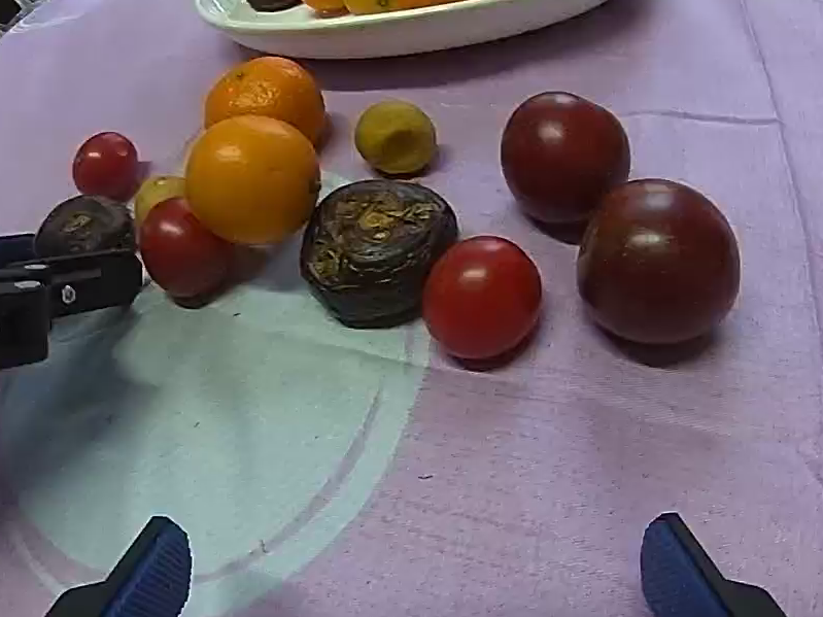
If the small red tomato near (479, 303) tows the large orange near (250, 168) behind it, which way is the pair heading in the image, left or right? right
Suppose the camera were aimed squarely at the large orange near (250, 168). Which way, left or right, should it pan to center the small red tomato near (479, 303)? right
